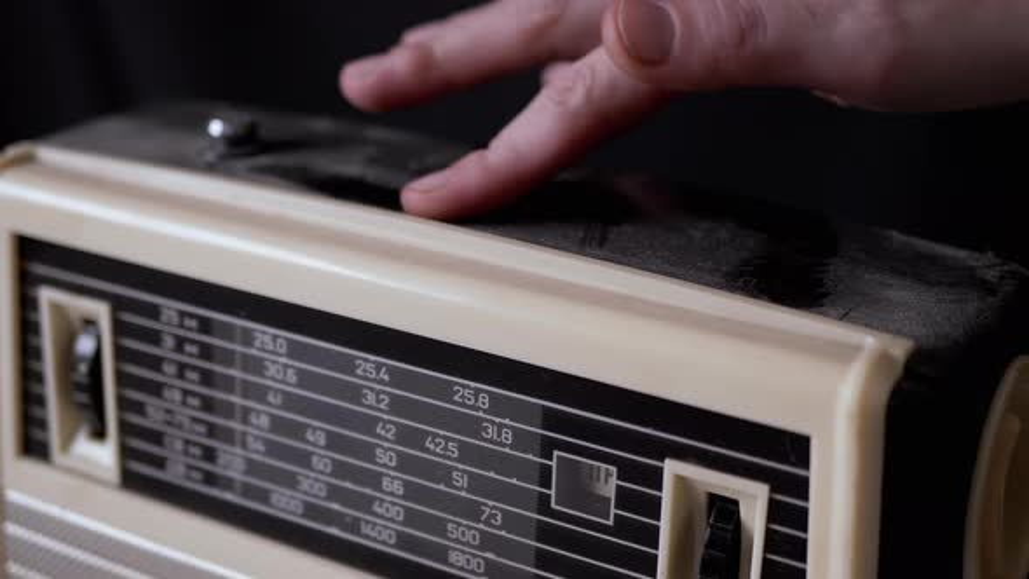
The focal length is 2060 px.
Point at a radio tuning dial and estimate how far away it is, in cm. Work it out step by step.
Location: (88, 377)
Endpoints: (84, 323), (95, 436)
Span in the image = √((95 - 84)² + (436 - 323)²) = 114 px
Actual span ≈ 2.3 cm
Distance = focal length · actual span / span in the image = 2060 · 2.3 / 114 = 41.6 cm
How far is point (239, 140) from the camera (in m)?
0.427
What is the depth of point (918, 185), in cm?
53.0
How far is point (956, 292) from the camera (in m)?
0.370
